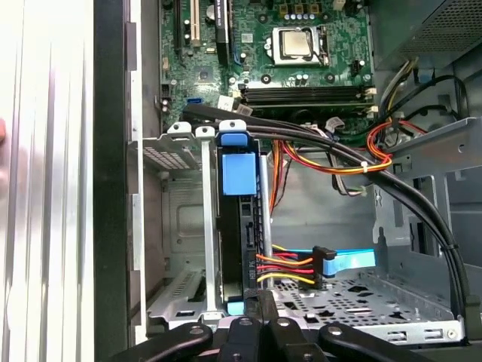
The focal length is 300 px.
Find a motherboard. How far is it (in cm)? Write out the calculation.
Pixel: (290, 60)
Edges: (160, 67), (371, 67)
Span in the image = 371 − 160 = 211 px
Actual span ≈ 24.5 cm
Distance = focal length × actual span ÷ span in the image = 300 × 24.5 ÷ 211 = 34.8 cm
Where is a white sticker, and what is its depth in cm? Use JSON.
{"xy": [334, 122], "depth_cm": 32.3}
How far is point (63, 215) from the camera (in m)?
0.338
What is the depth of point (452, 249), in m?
0.209
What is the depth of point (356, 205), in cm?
34.8
